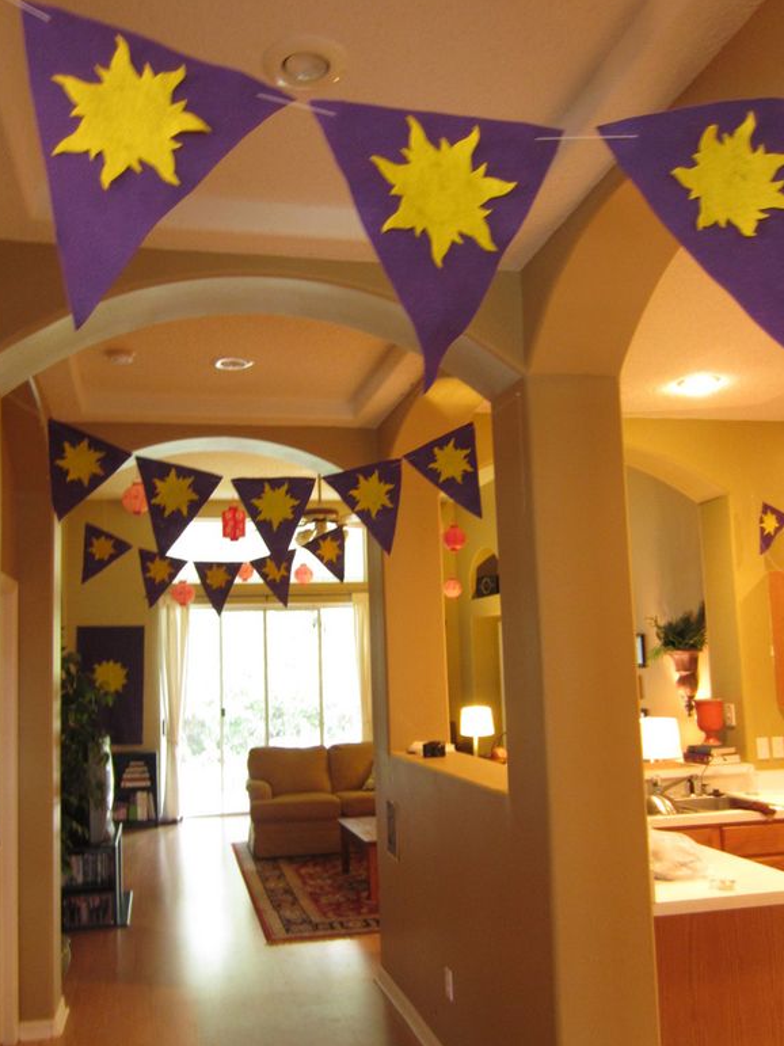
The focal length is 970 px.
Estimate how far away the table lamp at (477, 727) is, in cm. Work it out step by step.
Opposite edges: (477, 704), (477, 756)
Actual size ~ 35.1 cm
Apparent size = 756 - 704 = 52 px
Depth = focal length * actual size / apparent size = 970 * 35.1 / 52 = 654.8 cm
